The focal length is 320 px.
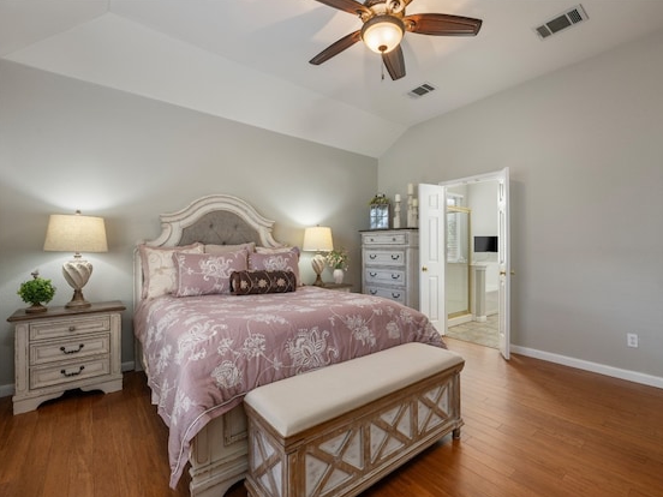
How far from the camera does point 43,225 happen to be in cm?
295

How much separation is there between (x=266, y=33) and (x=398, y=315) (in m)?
2.66

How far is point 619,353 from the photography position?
2.83m

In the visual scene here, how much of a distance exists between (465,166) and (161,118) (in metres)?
3.61

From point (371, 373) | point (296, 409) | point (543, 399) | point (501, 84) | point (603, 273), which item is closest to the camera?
point (296, 409)

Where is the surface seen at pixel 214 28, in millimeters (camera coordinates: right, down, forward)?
(-994, -1893, 2840)

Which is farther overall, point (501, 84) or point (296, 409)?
point (501, 84)

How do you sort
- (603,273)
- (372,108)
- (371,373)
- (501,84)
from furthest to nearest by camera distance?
(372,108), (501,84), (603,273), (371,373)

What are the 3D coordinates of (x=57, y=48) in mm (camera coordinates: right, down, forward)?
(-2299, -1684, 2874)

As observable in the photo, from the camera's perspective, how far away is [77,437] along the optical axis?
214 cm

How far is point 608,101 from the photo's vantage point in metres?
2.91

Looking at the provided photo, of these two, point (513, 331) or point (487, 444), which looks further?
point (513, 331)

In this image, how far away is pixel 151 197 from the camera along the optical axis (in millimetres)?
3447

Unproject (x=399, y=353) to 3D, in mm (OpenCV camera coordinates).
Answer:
(439, 671, 2016)

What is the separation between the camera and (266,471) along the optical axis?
144 cm

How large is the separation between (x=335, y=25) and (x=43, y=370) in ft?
11.6

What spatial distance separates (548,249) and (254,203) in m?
3.46

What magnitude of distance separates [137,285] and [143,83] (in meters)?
1.99

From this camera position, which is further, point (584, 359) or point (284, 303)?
point (584, 359)

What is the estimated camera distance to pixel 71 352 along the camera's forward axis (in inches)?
103

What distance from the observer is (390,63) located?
2.40m

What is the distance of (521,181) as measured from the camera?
355 centimetres

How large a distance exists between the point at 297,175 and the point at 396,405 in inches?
138
